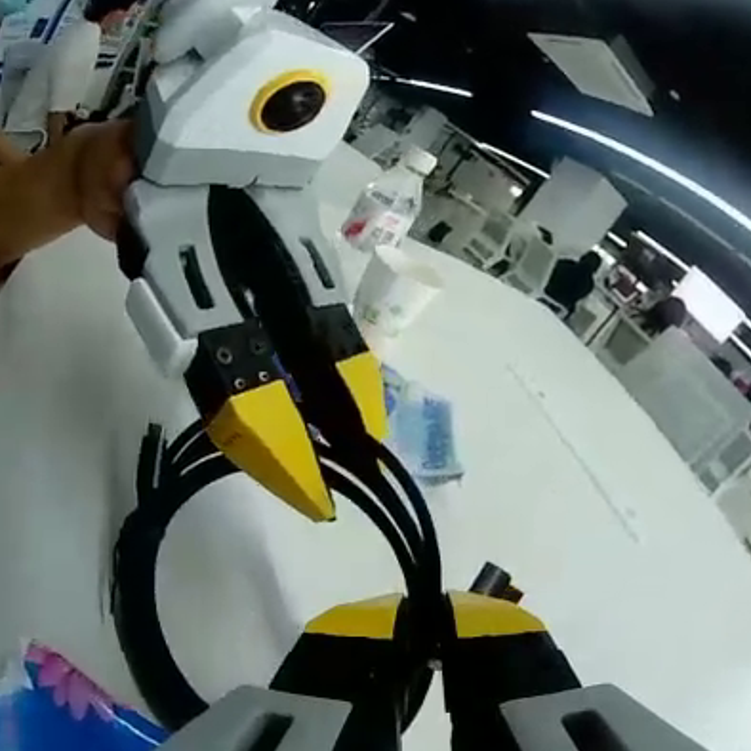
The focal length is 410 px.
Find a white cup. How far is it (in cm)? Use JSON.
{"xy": [401, 283], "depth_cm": 31.2}
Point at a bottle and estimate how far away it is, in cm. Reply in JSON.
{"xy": [384, 216], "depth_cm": 34.5}
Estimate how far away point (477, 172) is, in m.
4.718
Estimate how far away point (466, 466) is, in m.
0.317
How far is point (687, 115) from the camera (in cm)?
215.1
